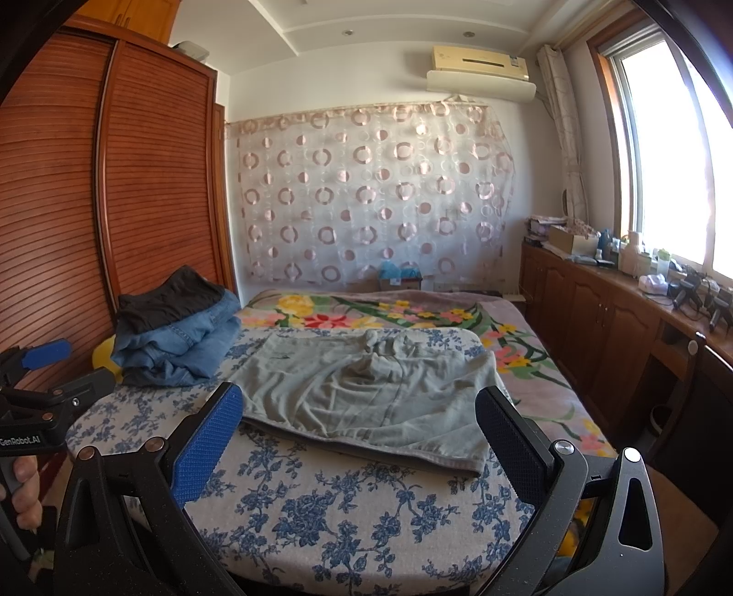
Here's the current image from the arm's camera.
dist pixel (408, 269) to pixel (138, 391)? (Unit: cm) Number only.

200.7

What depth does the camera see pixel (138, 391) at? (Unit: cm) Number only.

37.3

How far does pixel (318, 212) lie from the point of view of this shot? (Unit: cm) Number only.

214.8

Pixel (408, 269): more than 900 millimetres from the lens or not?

Yes

